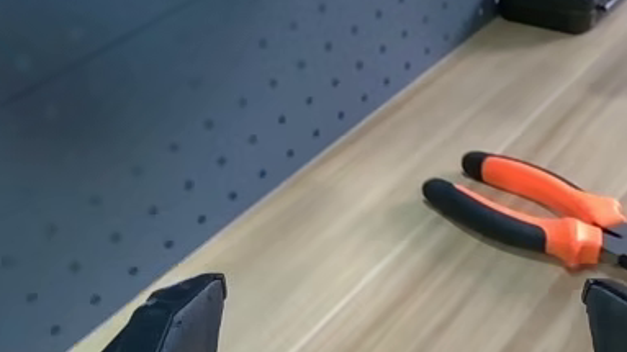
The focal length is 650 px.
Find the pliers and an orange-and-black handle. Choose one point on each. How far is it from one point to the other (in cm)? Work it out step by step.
Pliers: at (593, 234), depth ≈ 31.5 cm
Orange-and-black handle: at (519, 177), depth ≈ 35.9 cm
Gap in the image plane ≈ 4.2 cm
Depth gap = 35.9 - 31.5 = 4.4 cm
Straight-line distance = √(gap in the image plane² + depth gap²) = √(4.2² + 4.4²) = 6.1 cm
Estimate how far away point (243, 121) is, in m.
0.35
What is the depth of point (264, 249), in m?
0.36
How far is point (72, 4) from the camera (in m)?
0.26
